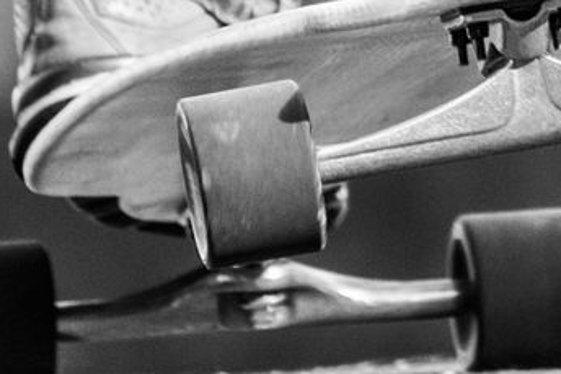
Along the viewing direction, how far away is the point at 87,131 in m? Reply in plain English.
From the viewpoint of this photo, the point at 87,131 is 1.51 meters away.
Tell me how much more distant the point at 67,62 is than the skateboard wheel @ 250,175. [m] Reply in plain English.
Subtracting the depth of the skateboard wheel @ 250,175 from that of the point at 67,62 gives 0.21 meters.
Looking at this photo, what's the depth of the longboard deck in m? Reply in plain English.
The scene depth at the longboard deck is 1.45 meters.
